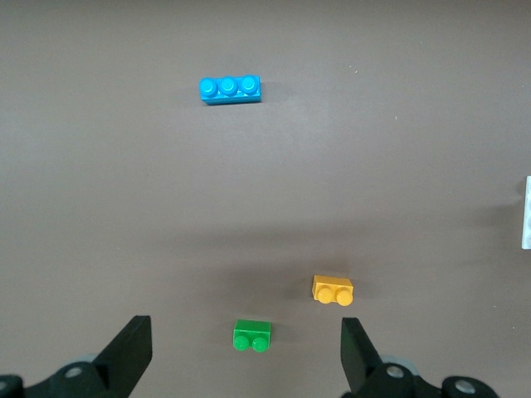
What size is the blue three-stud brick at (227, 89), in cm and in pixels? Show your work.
True size ≈ 9.1 cm
Opposite edges: (199, 91), (260, 88)
Size in pixels = √((260 − 199)² + (91 − 88)²) = 61 px
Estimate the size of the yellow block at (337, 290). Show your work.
True size ≈ 6.6 cm
Opposite edges: (312, 288), (352, 292)
Size in pixels = √((352 − 312)² + (292 − 288)²) = 40 px
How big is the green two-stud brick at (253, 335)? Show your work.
True size ≈ 6.3 cm
Opposite edges: (233, 334), (269, 337)
Size in pixels = √((269 − 233)² + (337 − 334)²) = 36 px
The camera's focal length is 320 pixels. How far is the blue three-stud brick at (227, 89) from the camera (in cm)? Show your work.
Distance = focal length × true size ÷ size in pixels = 320 × 9.1 ÷ 61 = 47.7 cm
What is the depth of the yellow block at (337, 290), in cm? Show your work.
Distance = focal length × true size ÷ size in pixels = 320 × 6.6 ÷ 40 = 52.8 cm
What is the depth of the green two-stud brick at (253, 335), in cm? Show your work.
Distance = focal length × true size ÷ size in pixels = 320 × 6.3 ÷ 36 = 56.0 cm
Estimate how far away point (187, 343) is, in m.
0.595
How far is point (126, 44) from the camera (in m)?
0.525
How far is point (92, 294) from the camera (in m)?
0.586
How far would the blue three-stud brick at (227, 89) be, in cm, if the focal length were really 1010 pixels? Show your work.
Distance = focal length × true size ÷ size in pixels = 1010 × 9.1 ÷ 61 = 150.7 cm
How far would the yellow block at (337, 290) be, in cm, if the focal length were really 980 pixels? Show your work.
Distance = focal length × true size ÷ size in pixels = 980 × 6.6 ÷ 40 = 161.7 cm
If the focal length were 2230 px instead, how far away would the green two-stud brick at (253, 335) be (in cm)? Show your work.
Distance = focal length × true size ÷ size in pixels = 2230 × 6.3 ÷ 36 = 390.2 cm
